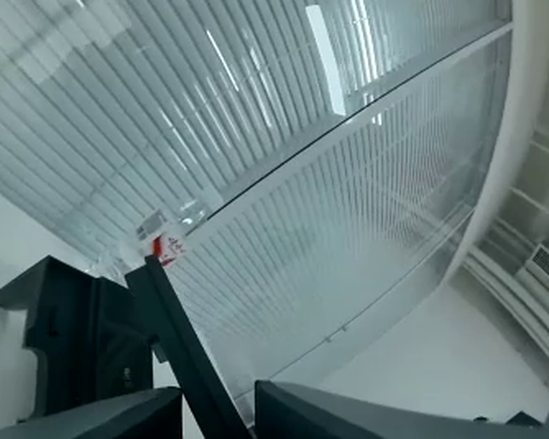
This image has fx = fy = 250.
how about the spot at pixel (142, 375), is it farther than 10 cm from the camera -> Yes
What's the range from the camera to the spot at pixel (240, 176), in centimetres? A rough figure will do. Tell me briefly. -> The distance from the camera to the spot at pixel (240, 176) is 48 cm.
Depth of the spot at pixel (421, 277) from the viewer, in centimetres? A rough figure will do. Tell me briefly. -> From the lens, the spot at pixel (421, 277) is about 167 cm away.
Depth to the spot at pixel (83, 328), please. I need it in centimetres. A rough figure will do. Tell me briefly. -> The z-distance from the camera to the spot at pixel (83, 328) is 13 cm.
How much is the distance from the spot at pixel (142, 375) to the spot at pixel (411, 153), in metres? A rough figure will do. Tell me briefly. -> Straight-line distance, the spot at pixel (142, 375) to the spot at pixel (411, 153): 0.88 m.
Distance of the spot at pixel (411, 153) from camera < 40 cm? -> No
